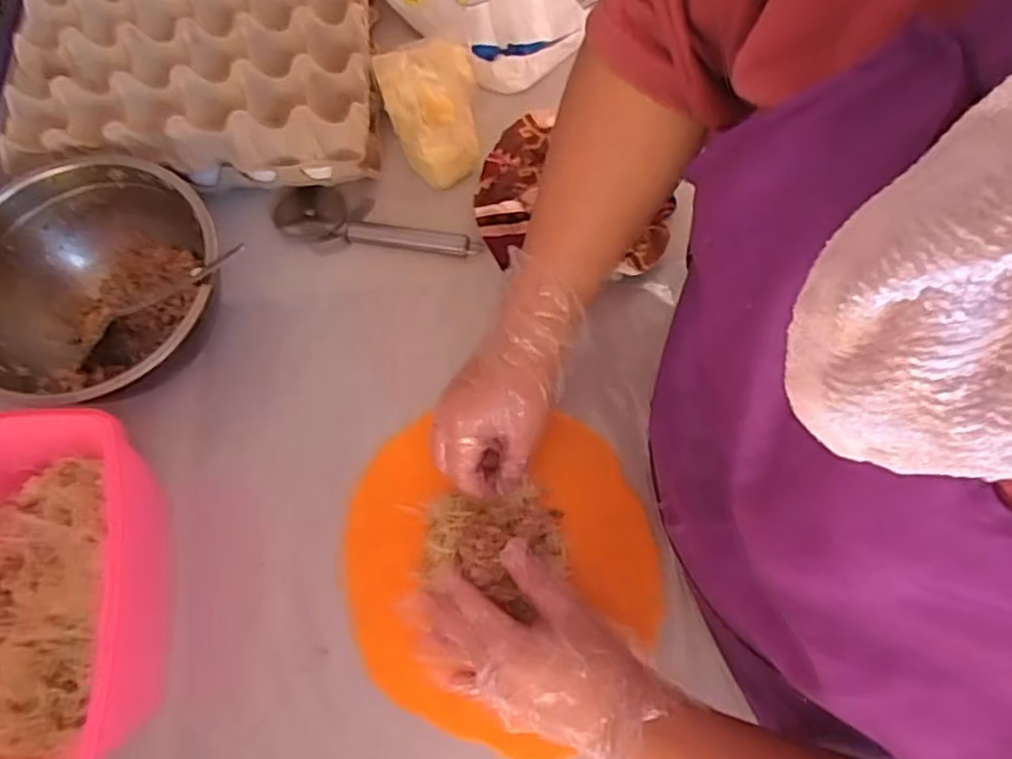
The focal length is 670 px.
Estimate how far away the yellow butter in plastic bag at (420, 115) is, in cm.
57.8
